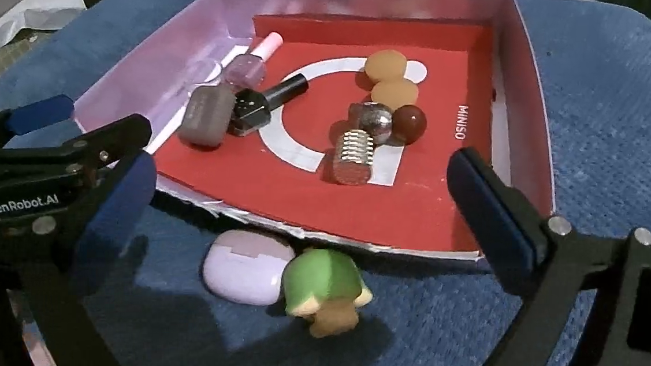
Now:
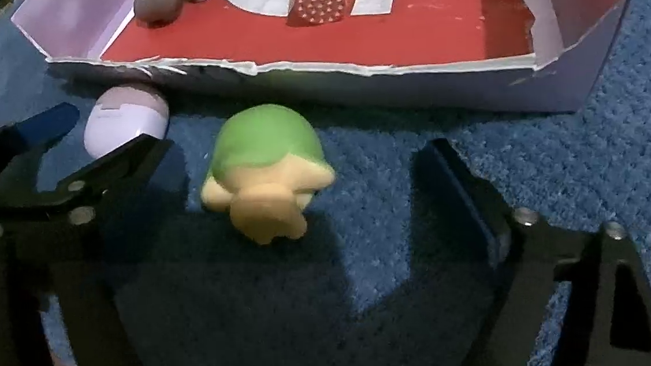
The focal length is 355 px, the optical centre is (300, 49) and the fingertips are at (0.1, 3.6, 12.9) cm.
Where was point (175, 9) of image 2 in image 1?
[219, 141]
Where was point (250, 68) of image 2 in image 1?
[299, 233]
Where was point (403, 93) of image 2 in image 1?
[398, 259]
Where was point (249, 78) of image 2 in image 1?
[297, 235]
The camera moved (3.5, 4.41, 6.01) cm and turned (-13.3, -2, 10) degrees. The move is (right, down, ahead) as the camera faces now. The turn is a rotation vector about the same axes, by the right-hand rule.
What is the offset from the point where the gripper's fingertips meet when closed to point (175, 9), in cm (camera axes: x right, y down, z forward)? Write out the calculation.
Same point in image 1: (219, 141)
Lens distortion: small
With the camera's turn undone = (219, 141) rotated by (13.3, 2, -10) degrees = (244, 68)
Shift in x = 244 - 175 = 69 px
Pixels from centre = 244 - 300 = -56 px
Depth = (focal length * move right - pixels from centre * move ahead) / shift = (355 * 3.5 - (-56) * 6.01) / 69 = (1242.5 - (-336.56)) / 69 = 1579.06 / 69 = 22.9 cm
Right of the camera: about -8.5 cm
Down from the camera: about -2.7 cm
Offset = (right, down, depth) - fingertips = (-8.5, -2.7, 22.9) - (0.1, 3.6, 12.9) = (-8.6, -6.3, 10.0) cm
Is that point where the fingertips would close? no
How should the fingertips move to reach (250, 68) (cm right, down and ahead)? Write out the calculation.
Same point in image 1: (299, 233)
Lens distortion: noticeable, but triangulation still works here
With the camera's turn undone = (299, 233) rotated by (13.3, 2, -10) degrees = (333, 135)
Shift in x = 333 - 250 = 83 px
Pixels from centre = 333 - 300 = 33 px
Depth = (focal length * move right - pixels from centre * move ahead) / shift = (355 * 3.5 - 33 * 6.01) / 83 = (1242.5 - 198.33) / 83 = 1044.17 / 83 = 12.6 cm
Right of the camera = (x - centre x) * depth / focal length = (250 - 300) * 12.6 / 355 = -1.8 cm
Down from the camera = (y - centre y) * depth / focal length = (68 - 49) * 12.6 / 355 = 0.7 cm
Offset = (right, down, depth) - fingertips = (-1.8, 0.7, 12.6) - (0.1, 3.6, 12.9) = (-1.9, -2.9, -0.3) cm
Is that point where the fingertips would close? no
